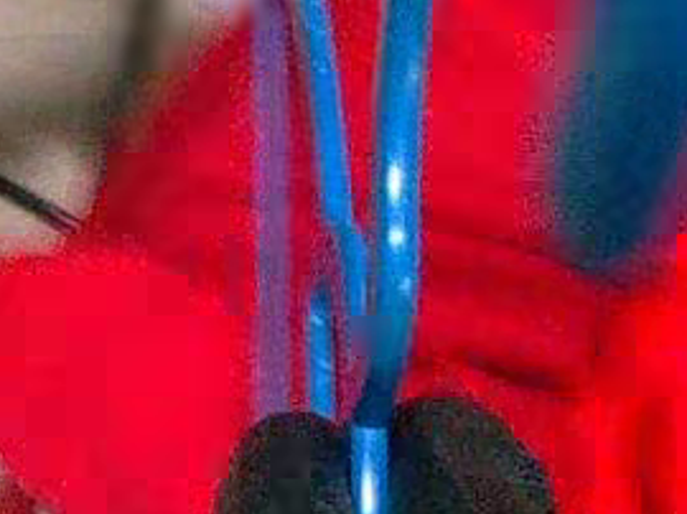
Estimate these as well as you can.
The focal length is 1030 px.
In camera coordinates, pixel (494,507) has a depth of 7 cm.
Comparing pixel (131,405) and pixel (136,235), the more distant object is pixel (136,235).
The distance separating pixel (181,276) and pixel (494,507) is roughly 14 cm.
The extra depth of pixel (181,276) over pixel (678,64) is 14 cm.
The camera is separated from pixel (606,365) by 19 cm.
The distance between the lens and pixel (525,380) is 19 cm.
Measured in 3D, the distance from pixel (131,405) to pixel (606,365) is 9 cm.
